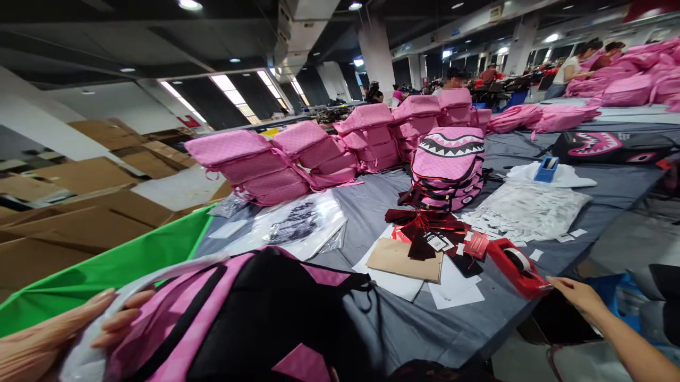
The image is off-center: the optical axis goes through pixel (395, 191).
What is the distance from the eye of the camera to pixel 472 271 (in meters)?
0.584

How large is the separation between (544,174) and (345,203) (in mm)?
1158

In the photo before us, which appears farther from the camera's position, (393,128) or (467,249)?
(393,128)

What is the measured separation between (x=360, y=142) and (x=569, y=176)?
1289 mm

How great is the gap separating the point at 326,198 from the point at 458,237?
0.873 metres

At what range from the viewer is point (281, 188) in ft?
3.698

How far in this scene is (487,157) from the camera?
133.5cm

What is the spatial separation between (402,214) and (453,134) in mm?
628

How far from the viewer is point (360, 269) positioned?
2.077 ft

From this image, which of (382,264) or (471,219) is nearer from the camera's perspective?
(382,264)

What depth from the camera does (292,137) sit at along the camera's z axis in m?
0.977

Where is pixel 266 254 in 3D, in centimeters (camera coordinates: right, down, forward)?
(-24.2, 15.6, 31.3)

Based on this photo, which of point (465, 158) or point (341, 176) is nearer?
point (465, 158)

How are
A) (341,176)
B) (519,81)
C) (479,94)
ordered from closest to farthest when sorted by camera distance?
(341,176)
(519,81)
(479,94)

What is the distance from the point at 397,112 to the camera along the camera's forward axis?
1.148 m

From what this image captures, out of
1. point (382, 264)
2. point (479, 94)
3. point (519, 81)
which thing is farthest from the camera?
point (479, 94)

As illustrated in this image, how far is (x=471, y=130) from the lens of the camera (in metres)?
0.885

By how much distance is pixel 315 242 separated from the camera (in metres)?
0.799

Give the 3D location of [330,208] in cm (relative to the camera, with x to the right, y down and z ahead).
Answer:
(-40.1, 13.0, 101.7)

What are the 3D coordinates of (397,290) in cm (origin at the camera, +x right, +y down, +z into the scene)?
(0.6, 43.9, 56.0)

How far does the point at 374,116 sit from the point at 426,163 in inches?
22.39

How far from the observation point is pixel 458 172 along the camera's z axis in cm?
79.1

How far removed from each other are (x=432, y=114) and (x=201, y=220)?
2310 millimetres
